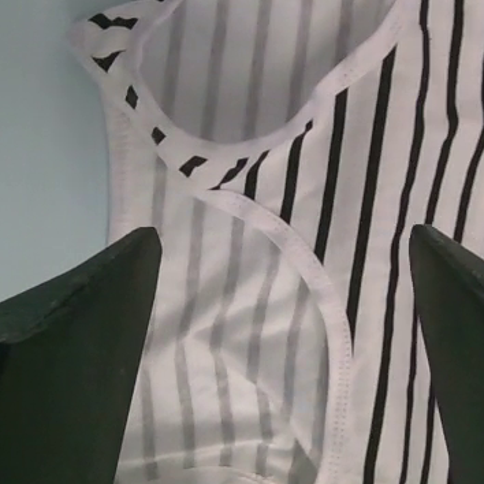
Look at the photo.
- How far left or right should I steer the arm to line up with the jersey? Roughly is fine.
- From here, 5cm right.
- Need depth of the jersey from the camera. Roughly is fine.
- Approximately 24cm.
